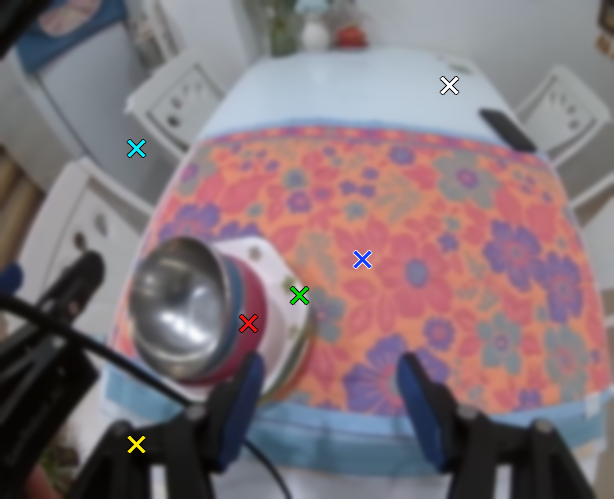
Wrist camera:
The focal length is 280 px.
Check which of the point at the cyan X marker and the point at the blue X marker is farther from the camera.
the point at the cyan X marker
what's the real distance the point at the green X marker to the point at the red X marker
0.079 m
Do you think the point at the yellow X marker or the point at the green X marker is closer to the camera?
the point at the yellow X marker
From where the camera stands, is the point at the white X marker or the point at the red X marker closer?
the point at the red X marker
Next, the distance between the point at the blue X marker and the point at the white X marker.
0.631 m
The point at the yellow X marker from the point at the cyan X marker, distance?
1.292 m
